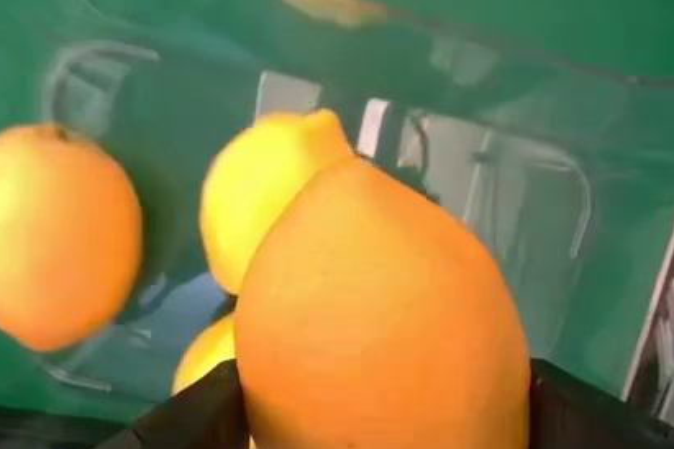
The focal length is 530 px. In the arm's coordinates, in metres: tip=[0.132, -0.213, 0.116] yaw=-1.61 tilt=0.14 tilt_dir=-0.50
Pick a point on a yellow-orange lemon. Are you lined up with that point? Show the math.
Yellow-orange lemon: pixel (384, 374)
Where the gripper would land: (387, 389)
Error right in the image ≈ -0.004 m
Error up in the image ≈ 0.012 m
Image right, in the arm's axes = (cos(yaw), sin(yaw)) = (cos(-1.61), sin(-1.61)) = (-0.039, -0.999)
Image up, in the arm's axes = (-sin(yaw), cos(yaw)) = (0.999, -0.039)
Move = error right · image right + error up · image up = -0.004 · (-0.039, -0.999) + 0.012 · (0.999, -0.039) = (0.012, 0.004) m
New position = tip + move = (0.132, -0.213) + (0.012, 0.004) = (0.144, -0.209) m
Distance to move = √(0.012² + 0.004²) = 0.013 m
Lined up (within 0.02 m)? 0.013 < 0.02, so yes
